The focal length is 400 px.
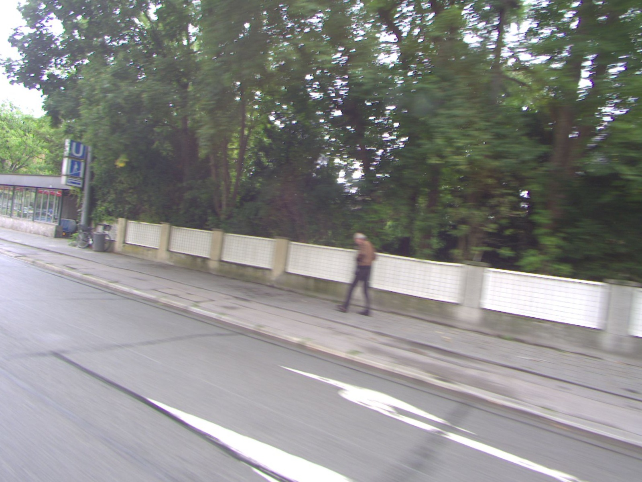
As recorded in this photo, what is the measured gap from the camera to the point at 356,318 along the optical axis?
882 cm

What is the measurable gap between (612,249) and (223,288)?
30.0ft

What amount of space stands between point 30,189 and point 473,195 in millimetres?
23708

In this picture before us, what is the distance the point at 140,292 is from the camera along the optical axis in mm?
9273

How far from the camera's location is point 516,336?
855 cm

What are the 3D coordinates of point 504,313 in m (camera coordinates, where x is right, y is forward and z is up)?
(4.12, 8.83, -1.56)

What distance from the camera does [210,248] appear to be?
45.8 feet

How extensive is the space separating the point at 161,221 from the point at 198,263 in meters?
2.81

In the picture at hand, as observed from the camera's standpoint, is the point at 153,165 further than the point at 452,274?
Yes

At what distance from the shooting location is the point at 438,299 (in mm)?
9628

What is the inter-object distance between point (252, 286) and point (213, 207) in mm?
3974

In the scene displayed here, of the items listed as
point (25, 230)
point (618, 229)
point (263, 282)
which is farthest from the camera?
point (25, 230)

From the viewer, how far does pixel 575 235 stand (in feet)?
27.0

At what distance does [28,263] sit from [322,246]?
28.9 ft

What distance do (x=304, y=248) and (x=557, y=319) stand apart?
6725mm

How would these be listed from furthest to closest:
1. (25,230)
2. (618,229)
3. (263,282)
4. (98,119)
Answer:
1. (25,230)
2. (263,282)
3. (98,119)
4. (618,229)

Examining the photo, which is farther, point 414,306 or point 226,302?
point 414,306

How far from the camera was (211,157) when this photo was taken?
14.2 m

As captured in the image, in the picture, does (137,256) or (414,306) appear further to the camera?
(137,256)

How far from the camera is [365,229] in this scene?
35.4 feet

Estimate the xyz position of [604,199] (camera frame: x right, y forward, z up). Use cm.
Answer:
(601, 840, 85)

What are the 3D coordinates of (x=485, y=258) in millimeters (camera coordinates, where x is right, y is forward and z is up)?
(4578, 10998, -475)

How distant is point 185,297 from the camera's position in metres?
9.13
